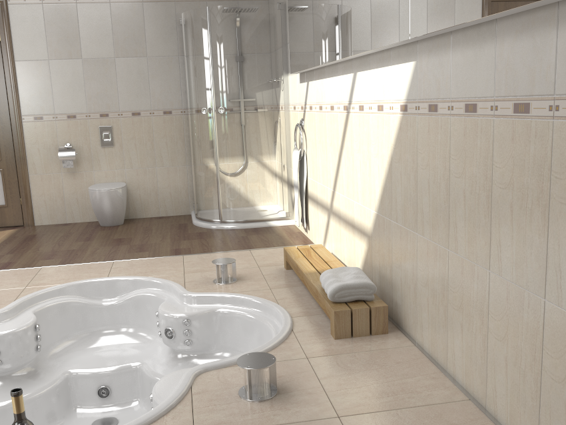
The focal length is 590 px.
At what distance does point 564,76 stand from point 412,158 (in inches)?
41.0

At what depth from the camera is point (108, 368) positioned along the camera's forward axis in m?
3.44

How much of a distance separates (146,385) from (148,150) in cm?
301

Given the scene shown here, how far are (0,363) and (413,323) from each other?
217 centimetres

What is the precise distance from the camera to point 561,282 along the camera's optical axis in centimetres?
160

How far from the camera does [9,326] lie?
126 inches

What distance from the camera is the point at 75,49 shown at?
5587mm

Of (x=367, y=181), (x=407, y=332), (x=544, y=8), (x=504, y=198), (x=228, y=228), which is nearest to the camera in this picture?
(x=544, y=8)

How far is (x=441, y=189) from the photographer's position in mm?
2291

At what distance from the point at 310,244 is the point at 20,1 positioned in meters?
3.52

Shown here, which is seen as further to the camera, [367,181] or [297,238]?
[297,238]

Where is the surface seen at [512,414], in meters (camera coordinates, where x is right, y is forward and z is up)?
(0.73, 1.89, -0.64)

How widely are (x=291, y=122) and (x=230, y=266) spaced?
73.8 inches

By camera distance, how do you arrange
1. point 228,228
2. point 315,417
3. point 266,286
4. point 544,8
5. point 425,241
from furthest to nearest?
point 228,228 > point 266,286 > point 425,241 > point 315,417 > point 544,8

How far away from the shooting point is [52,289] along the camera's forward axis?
143 inches

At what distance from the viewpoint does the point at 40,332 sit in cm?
350

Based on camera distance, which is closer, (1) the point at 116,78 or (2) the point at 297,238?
(2) the point at 297,238

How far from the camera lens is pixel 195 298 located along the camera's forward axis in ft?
11.1

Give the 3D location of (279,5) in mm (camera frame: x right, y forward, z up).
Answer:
(-31, 5002, 1743)

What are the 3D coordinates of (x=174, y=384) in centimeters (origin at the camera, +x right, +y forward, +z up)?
(-45, 244, -72)

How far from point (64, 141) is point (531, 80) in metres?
4.93

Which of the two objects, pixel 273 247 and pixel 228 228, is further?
pixel 228 228

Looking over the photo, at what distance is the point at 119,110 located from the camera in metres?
5.75
